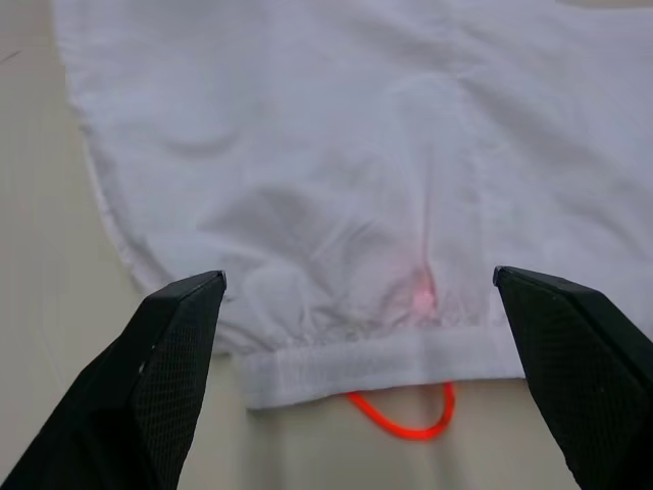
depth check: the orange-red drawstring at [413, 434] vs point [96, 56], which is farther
I think point [96, 56].

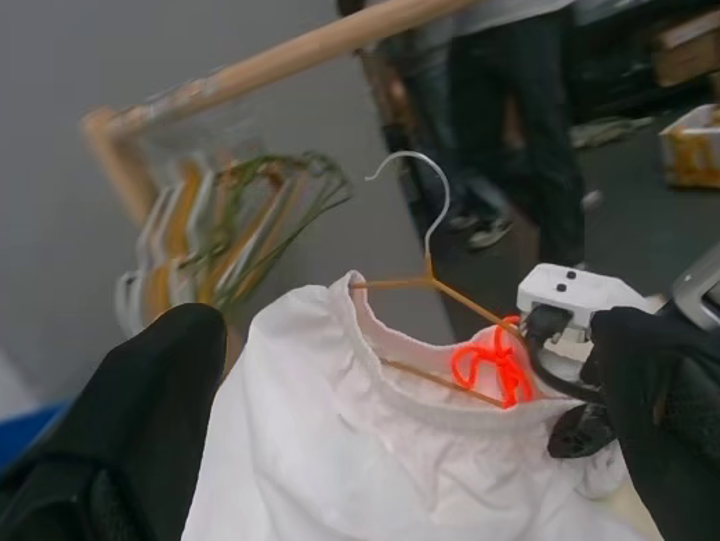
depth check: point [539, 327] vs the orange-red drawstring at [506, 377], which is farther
I think the orange-red drawstring at [506, 377].

